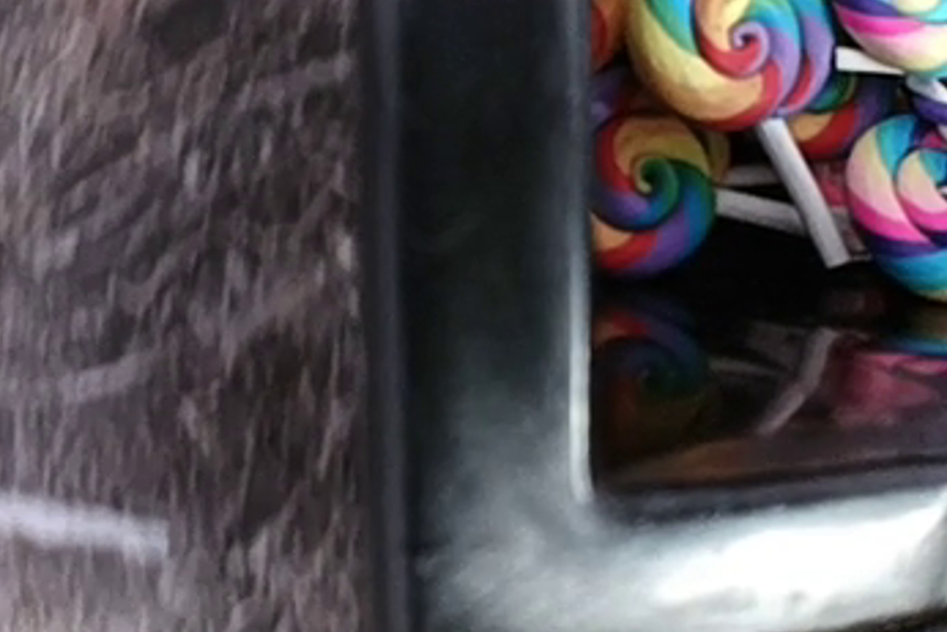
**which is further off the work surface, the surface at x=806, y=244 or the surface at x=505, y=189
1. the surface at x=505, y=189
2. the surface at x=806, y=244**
1

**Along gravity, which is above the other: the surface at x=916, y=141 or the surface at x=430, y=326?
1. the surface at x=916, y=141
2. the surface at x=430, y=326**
2

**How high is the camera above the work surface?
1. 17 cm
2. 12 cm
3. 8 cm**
2

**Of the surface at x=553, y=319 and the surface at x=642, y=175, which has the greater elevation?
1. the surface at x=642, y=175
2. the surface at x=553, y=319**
2

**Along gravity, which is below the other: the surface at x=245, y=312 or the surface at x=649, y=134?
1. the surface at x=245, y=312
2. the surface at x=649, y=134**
1

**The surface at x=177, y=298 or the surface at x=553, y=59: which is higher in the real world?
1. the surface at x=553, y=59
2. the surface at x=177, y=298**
1

